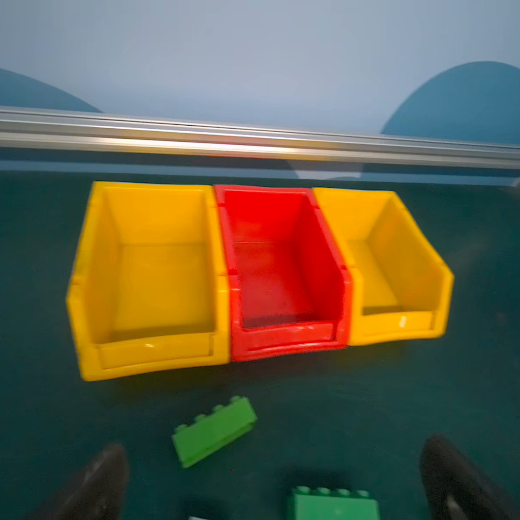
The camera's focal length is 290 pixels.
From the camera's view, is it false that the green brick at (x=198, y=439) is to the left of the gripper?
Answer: no
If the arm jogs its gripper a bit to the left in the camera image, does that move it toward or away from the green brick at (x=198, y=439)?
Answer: toward
